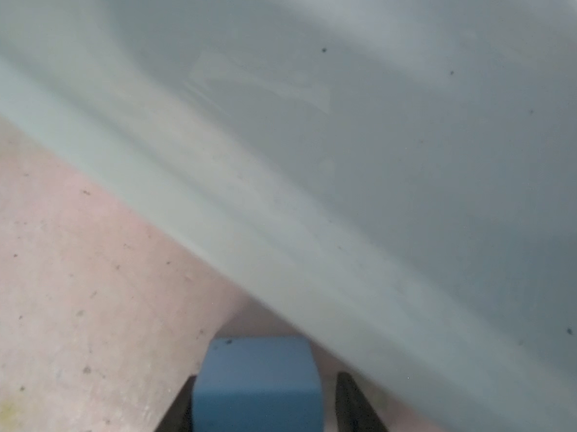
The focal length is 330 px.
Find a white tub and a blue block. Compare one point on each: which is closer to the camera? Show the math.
White tub: pixel (404, 100), depth: about 10.1 cm
Blue block: pixel (259, 387), depth: about 7.8 cm
Comparison: 7.8 < 10.1
Closer to the camera: blue block
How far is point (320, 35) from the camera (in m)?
0.101
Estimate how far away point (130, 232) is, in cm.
10.4
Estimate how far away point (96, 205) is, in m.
0.104
